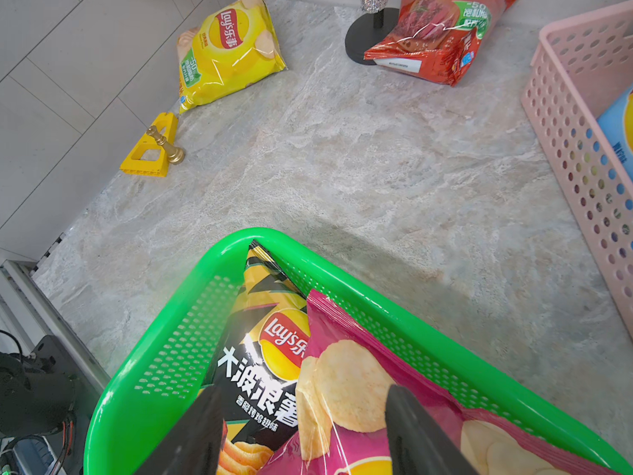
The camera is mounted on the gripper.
1. Looking at this picture, how long is the yellow potato chips bag @ (227, 51)? A rough figure will do. Don't use digits.
nineteen centimetres
2. what depth is the magenta bag @ (357, 452) at
A rough figure will do. Don't use digits.
seventeen centimetres
3. What distance separates the green basket from the camera? A rough figure will do. Don't use digits.
twenty-nine centimetres
